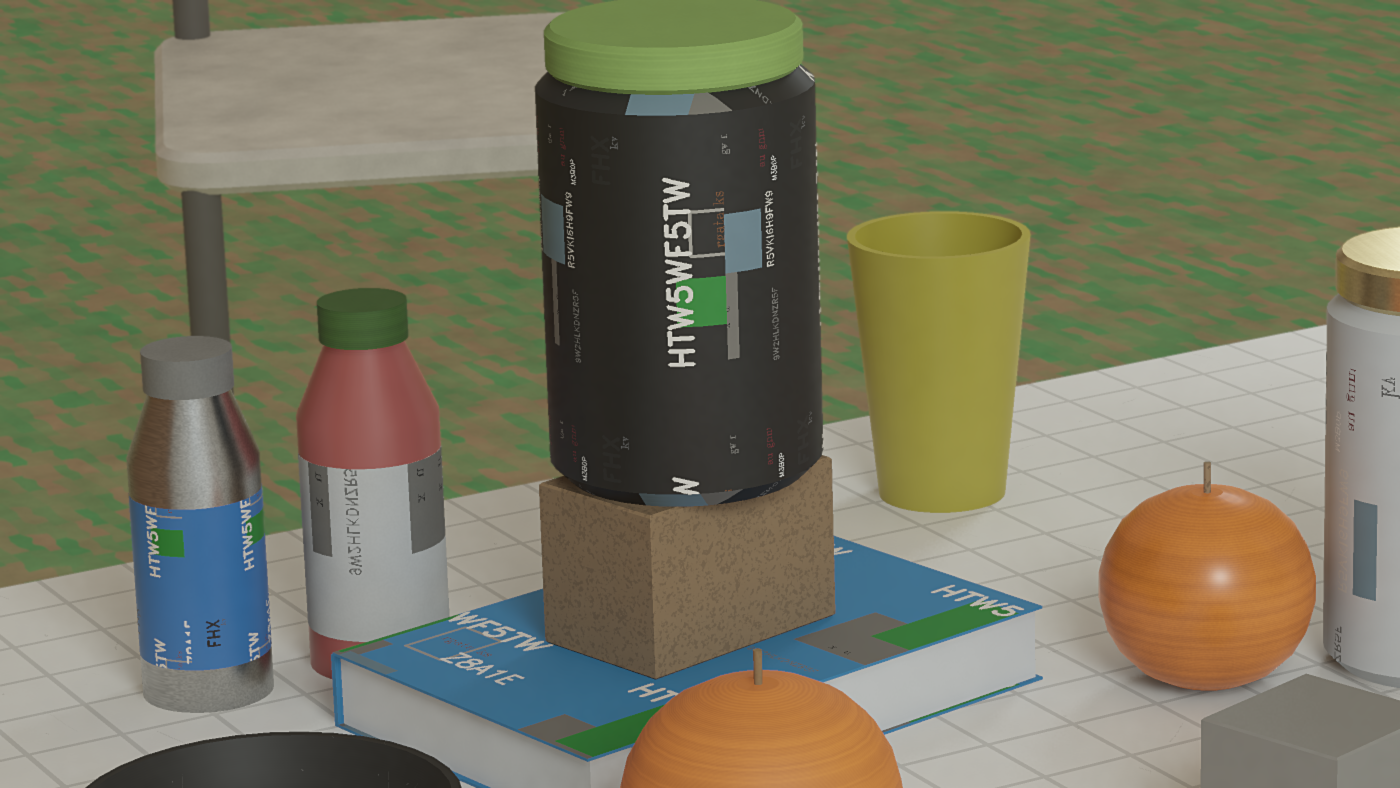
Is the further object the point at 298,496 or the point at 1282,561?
the point at 298,496

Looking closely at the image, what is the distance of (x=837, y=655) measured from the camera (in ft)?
4.65

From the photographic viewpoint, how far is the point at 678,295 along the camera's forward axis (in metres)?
1.37

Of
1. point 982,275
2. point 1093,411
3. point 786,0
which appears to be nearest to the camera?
point 982,275

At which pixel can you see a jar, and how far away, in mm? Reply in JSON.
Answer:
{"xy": [680, 250], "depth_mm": 1362}

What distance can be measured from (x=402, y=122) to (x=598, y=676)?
1.77 meters

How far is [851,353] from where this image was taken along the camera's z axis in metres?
4.18

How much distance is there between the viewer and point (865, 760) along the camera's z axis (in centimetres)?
124.2

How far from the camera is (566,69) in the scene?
136.6cm

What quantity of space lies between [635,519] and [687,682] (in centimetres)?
5.5

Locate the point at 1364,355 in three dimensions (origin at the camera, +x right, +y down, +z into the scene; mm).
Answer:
(214, -12, 1416)

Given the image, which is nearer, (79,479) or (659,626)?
(659,626)

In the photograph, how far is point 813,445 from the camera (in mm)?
1409

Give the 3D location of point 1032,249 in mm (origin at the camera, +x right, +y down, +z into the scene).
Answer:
(341, -148, 4522)

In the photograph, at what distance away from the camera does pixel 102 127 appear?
517.0 cm

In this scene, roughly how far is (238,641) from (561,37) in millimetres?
238

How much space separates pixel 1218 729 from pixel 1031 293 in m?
3.09

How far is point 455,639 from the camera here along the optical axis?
4.733 feet
